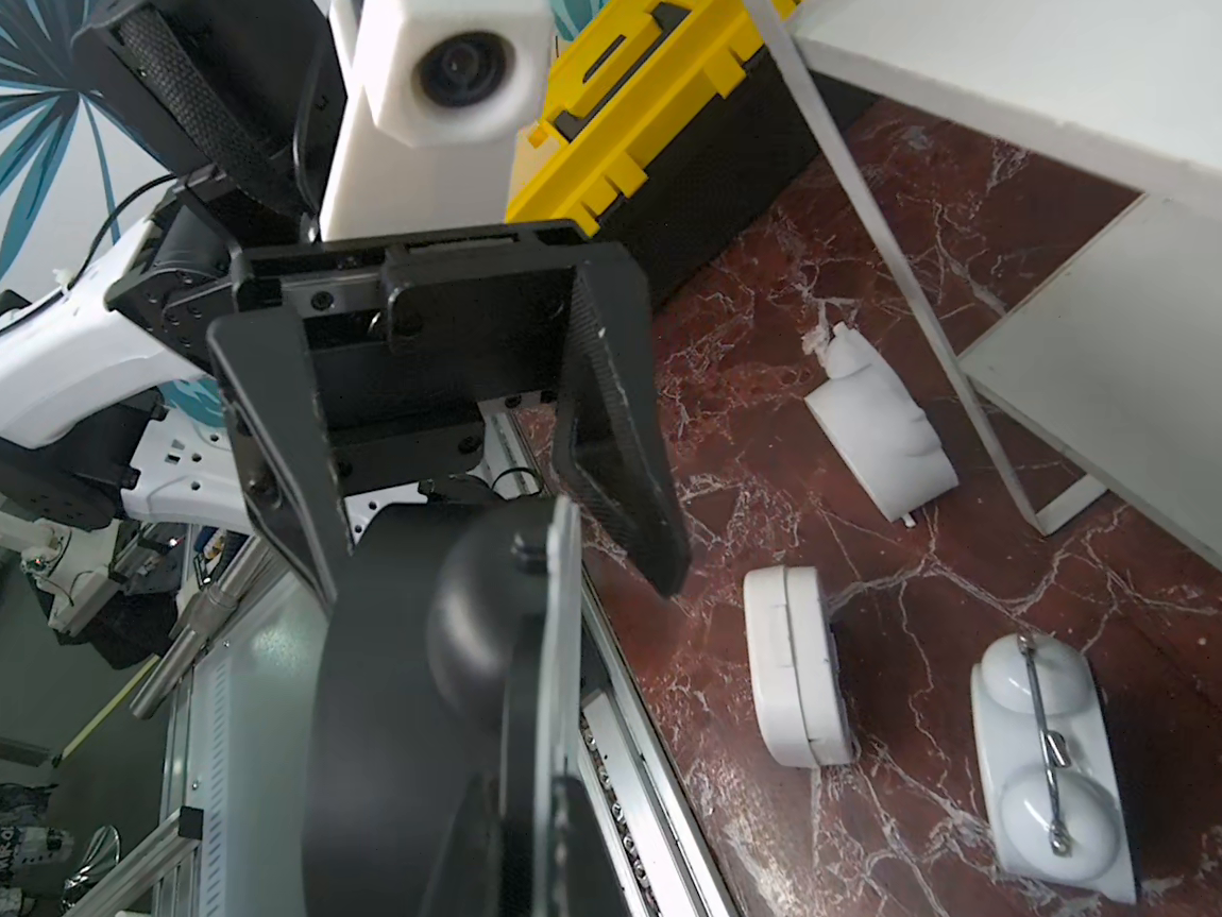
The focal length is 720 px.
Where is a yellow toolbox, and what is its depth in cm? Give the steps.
Pixel: (664, 146)
Edge pixels: (598, 14), (787, 183)
Apparent span = √((787 − 598)² + (183 − 14)²) = 254 px
Physical span ≈ 21.8 cm
Depth = focal length × physical span / apparent span = 720 × 21.8 / 254 = 61.8 cm
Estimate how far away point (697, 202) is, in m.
0.62
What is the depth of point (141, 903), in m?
0.79
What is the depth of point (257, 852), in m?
0.69
